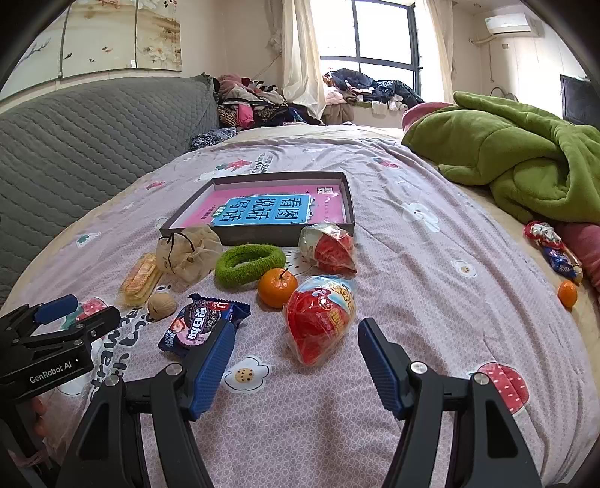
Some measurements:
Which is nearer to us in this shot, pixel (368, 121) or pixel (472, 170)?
Pixel (472, 170)
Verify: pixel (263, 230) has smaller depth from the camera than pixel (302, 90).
Yep
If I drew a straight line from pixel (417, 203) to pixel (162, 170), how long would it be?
85.7cm
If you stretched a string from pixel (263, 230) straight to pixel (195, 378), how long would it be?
24.5cm
